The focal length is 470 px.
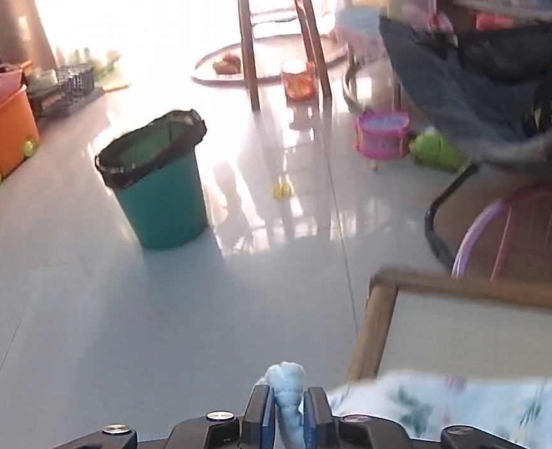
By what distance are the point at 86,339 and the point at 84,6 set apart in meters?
2.291

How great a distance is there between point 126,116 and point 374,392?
77.00 inches

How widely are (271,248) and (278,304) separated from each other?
0.590 feet

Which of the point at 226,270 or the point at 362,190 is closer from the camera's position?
the point at 226,270

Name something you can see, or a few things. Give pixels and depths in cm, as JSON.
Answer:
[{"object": "green bin", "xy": [159, 188], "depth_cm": 104.0}]

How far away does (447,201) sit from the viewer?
110.6 centimetres

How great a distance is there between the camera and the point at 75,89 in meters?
2.271

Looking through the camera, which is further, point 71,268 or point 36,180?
point 36,180

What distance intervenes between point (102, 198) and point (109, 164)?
393 millimetres

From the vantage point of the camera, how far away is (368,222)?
3.751 ft

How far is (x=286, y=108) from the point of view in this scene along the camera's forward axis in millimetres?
1751

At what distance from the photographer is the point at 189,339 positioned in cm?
94.9

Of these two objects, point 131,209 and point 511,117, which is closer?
point 511,117

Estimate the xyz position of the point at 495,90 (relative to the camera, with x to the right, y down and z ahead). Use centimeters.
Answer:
(41.6, -26.9, 83.1)

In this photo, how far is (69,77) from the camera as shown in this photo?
88.24 inches

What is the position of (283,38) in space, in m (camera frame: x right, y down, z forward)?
(0.029, -0.947, 2.317)

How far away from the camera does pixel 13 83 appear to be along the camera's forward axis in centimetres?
165.3

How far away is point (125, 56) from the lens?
8.812 feet
